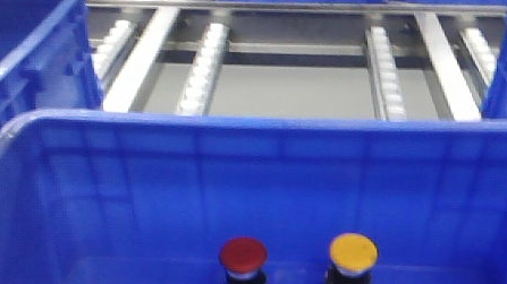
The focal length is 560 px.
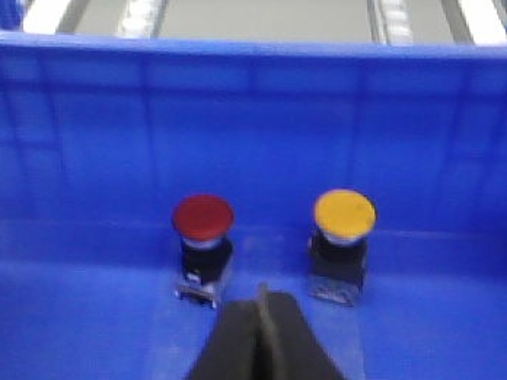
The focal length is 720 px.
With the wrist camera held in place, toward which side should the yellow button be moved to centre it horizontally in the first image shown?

Left.

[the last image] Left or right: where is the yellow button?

Right.

